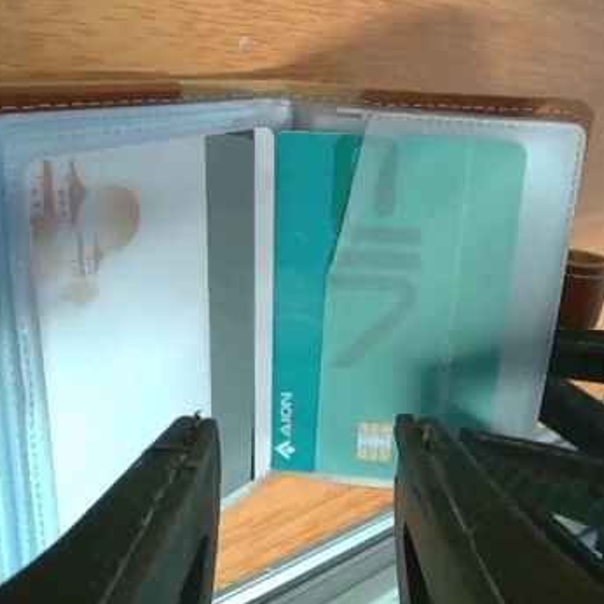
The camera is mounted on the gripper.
**Question:** width of the teal card located at <397, 231> (centimeters)? Round it.
**Answer:** Approximately 5 cm

**Question:** Camera distance of the teal card located at <397, 231> (centimeters)? Round it.
**Answer:** Approximately 15 cm

